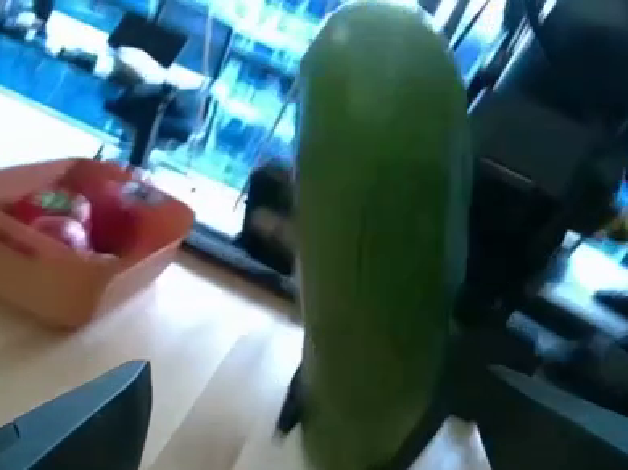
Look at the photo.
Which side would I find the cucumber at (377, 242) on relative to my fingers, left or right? The answer is right.
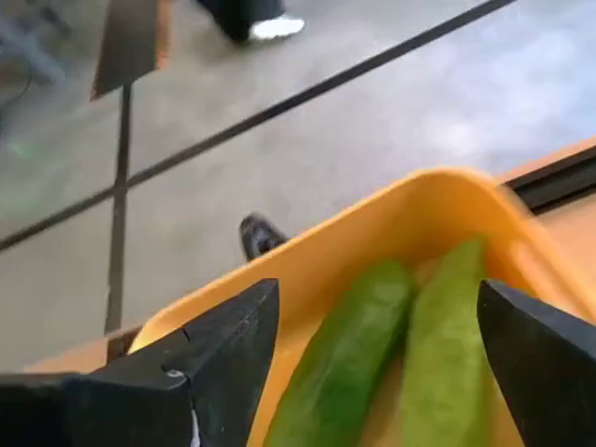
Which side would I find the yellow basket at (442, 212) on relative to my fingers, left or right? The answer is right.
